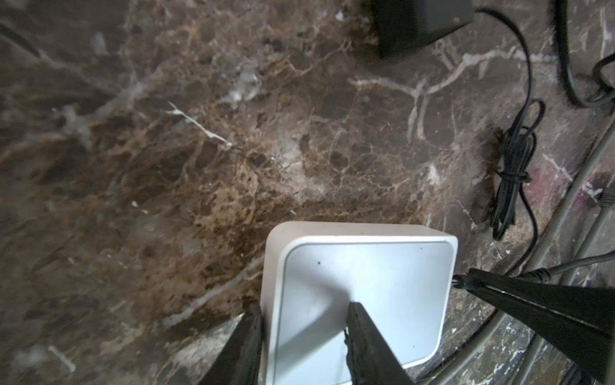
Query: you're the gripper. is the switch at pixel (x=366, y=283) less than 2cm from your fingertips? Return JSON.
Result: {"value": false}
